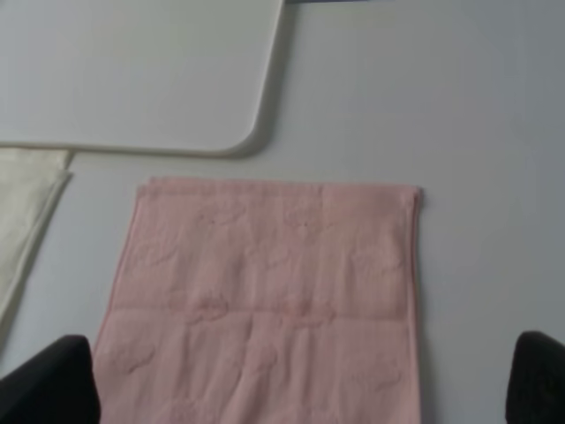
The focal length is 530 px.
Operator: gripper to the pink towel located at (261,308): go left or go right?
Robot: left
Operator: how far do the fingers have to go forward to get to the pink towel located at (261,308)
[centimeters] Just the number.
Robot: 24.8
